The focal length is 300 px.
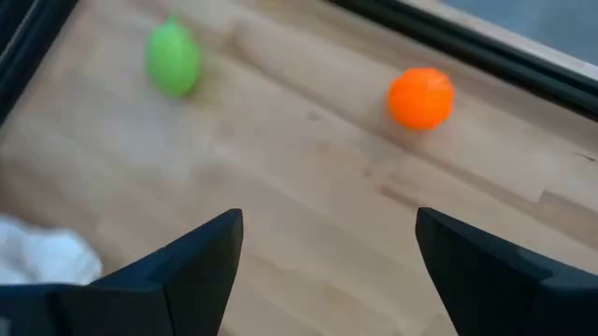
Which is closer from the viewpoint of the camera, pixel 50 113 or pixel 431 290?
pixel 431 290

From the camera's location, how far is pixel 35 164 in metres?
0.33

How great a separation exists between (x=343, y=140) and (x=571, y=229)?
0.20 m

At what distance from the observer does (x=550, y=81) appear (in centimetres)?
25.7

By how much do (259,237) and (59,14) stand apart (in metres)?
0.34

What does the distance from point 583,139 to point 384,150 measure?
164 millimetres

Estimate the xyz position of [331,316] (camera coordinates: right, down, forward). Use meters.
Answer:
(0.023, 0.129, 0.266)

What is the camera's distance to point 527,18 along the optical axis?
26.7 cm

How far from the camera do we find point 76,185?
0.32 meters

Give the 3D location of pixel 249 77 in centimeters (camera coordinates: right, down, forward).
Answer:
(-5.5, -9.3, 30.5)

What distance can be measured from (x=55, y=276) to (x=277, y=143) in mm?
254

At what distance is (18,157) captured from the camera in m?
0.34

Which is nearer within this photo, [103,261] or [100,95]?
[103,261]

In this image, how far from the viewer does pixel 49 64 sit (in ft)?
1.13

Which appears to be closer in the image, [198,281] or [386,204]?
[198,281]

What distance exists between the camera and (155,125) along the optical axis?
0.32 metres

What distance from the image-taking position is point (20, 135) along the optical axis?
340 mm
